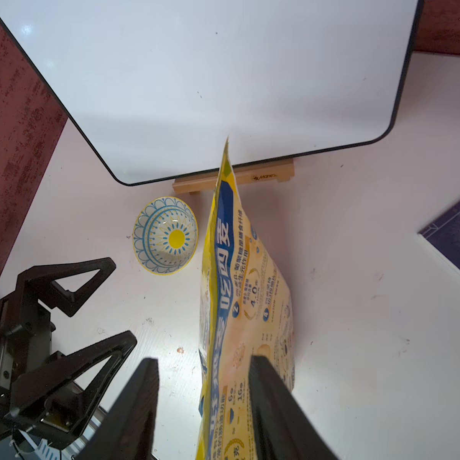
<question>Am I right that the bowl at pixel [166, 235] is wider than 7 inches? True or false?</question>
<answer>false</answer>
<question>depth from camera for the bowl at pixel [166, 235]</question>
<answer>about 18.5 inches</answer>
